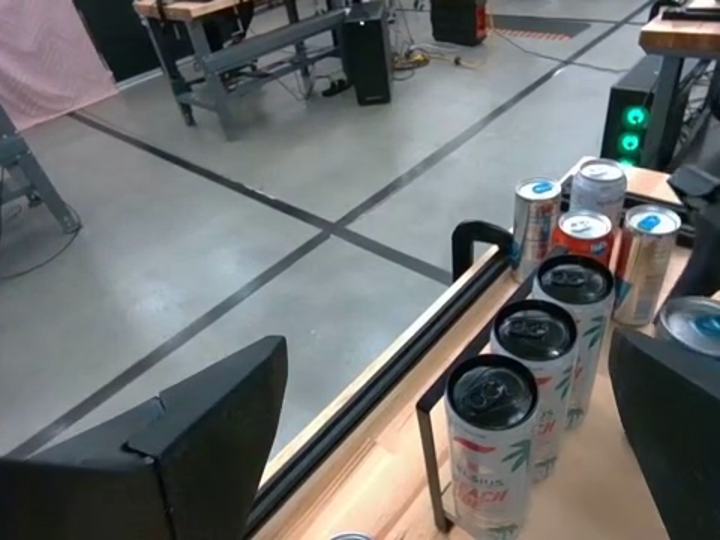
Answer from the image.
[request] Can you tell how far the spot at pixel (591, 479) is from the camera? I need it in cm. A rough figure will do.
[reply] ~39 centimetres.
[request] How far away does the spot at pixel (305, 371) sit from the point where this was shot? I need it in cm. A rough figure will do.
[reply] ~170 centimetres.
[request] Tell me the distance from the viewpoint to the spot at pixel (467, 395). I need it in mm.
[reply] ~285 millimetres.
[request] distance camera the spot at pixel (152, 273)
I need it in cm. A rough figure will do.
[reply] ~231 centimetres.
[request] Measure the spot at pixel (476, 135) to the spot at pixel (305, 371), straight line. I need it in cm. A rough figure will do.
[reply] ~195 centimetres.
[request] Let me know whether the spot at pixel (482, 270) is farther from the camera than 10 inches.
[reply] Yep.
